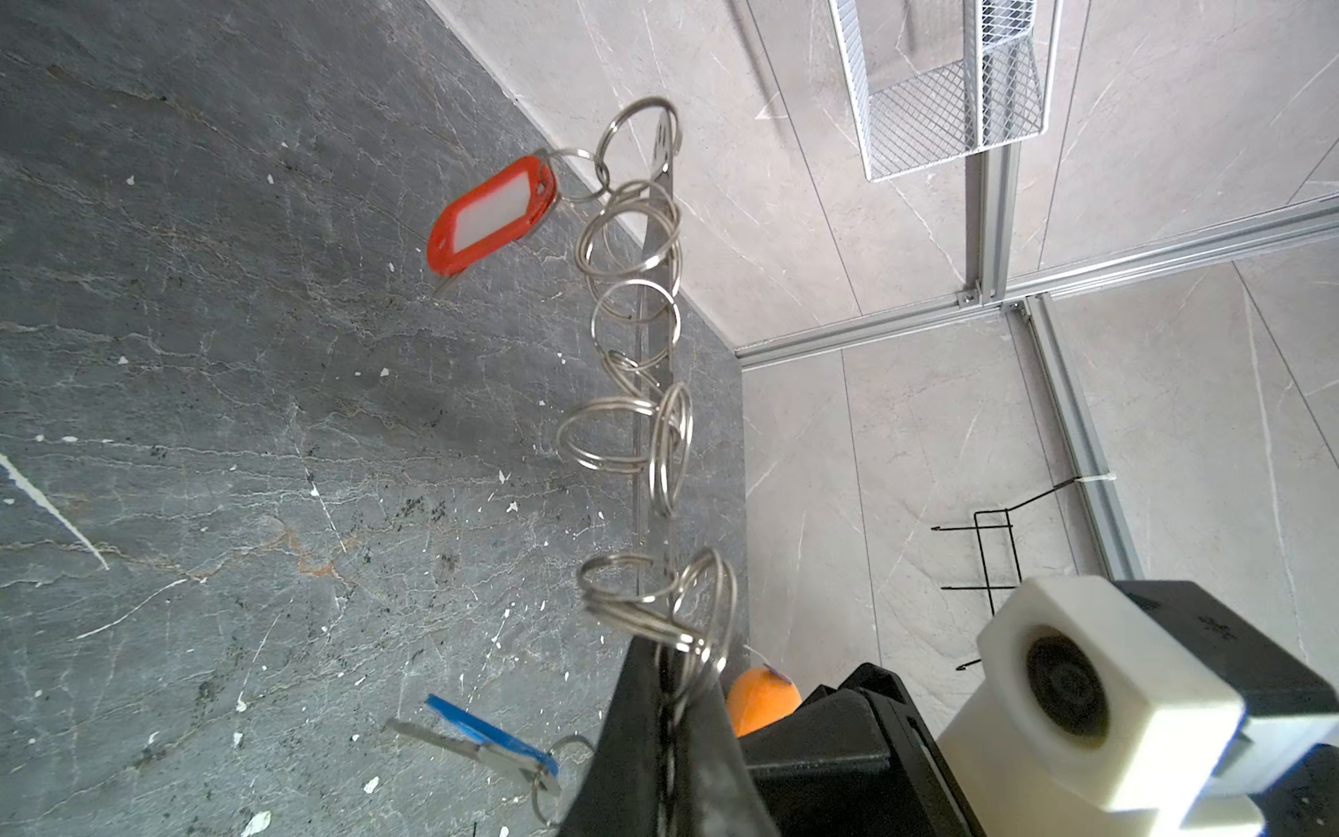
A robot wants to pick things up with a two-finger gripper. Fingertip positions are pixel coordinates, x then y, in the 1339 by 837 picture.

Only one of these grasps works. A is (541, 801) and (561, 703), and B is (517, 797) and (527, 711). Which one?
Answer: B

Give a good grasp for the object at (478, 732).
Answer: [[486, 778], [506, 712]]

